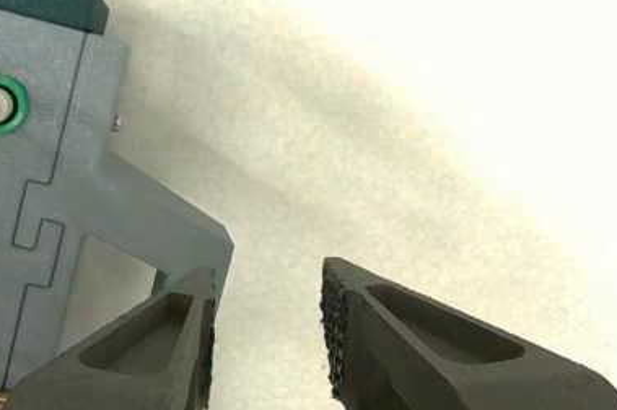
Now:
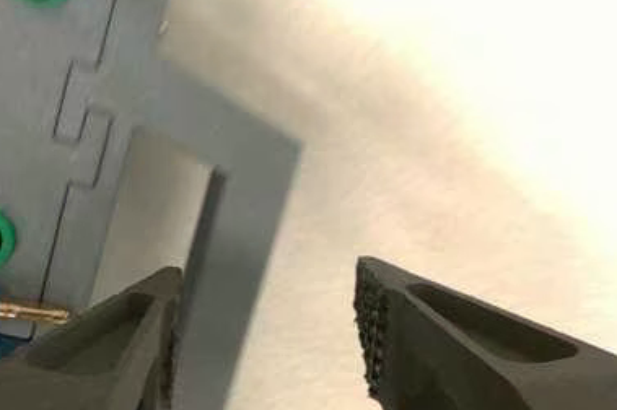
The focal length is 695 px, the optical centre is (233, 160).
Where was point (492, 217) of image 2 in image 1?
[431, 281]
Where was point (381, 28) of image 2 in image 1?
[322, 112]
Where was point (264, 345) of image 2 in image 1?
[222, 406]
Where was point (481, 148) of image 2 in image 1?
[418, 219]
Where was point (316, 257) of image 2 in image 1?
[269, 323]
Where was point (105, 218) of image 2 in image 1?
[59, 315]
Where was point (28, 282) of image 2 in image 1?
out of view
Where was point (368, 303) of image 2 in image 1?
on the gripper
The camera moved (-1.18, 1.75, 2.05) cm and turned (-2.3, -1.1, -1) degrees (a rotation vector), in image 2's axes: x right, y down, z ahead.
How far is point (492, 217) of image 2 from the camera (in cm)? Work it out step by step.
In image 1: (431, 281)
Lens distortion: small
Without the rotation = (431, 281) rotated by (2.3, 1.1, 1) degrees = (442, 257)
Parallax in x = 442 - 492 = -50 px
Pixels from centre = 442 - 233 = 209 px
Depth = (focal length * move right - pixels from centre * move ahead) / parallax = (695 * (-1.18) - 209 * 2.05) / (-50) = (-820.1 - 428.45) / (-50) = -1248.55 / (-50) = 25.0 cm
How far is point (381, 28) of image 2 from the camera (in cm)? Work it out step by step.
In image 1: (322, 112)
Lens distortion: small
Without the rotation = (322, 112) rotated by (2.3, 1.1, 1) degrees = (337, 85)
Parallax in y = 85 - 28 = 57 px
Pixels from centre = 85 - 160 = -75 px
Depth = (focal length * move down - pixels from centre * move ahead) / parallax = (695 * 1.75 - (-75) * 2.05) / 57 = (1216.25 - (-153.75)) / 57 = 1370 / 57 = 24.0 cm
